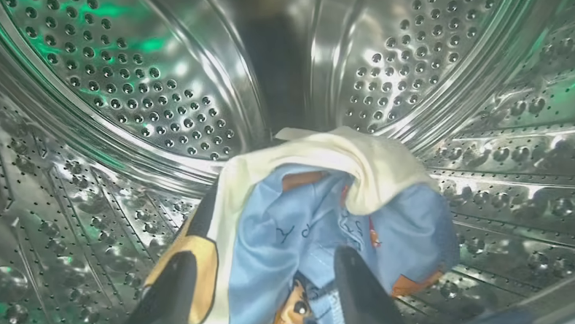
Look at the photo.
the clothes at (305,231) depth from viewpoint	17.2 centimeters.
the drum at (114,71) distance from lens	36.1 centimeters.
the point at (173,56) behind the point at (538,163) (depth)	7.0 centimeters.
nearer item, the point at (300,222) vs the point at (452,55)	The point at (300,222).
the point at (567,121) distance to camera	28.0 centimeters.
estimated 3D distance, the clothes at (305,231) to the point at (567,121)	24.1 centimeters.
direct distance the drum at (114,71)–the point at (300,222)	28.5 centimeters.
real distance the point at (452,55) to the point at (173,56)	26.8 centimeters.
